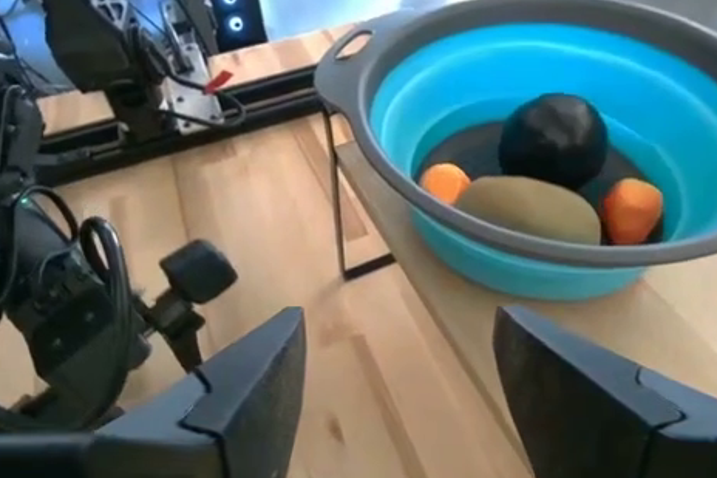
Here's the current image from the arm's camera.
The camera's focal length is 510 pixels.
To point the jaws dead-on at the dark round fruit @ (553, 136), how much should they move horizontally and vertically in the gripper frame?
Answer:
right: 8.9 cm, then up: 1.8 cm
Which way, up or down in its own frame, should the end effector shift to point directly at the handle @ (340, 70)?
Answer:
up
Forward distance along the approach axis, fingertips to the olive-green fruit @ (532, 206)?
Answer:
12.8 cm
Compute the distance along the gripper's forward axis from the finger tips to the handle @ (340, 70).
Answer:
17.5 cm
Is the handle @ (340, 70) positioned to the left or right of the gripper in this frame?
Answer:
left
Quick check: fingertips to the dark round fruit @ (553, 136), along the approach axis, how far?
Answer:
17.1 cm
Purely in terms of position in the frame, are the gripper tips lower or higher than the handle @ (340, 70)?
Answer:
lower
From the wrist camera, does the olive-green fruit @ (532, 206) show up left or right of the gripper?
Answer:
right
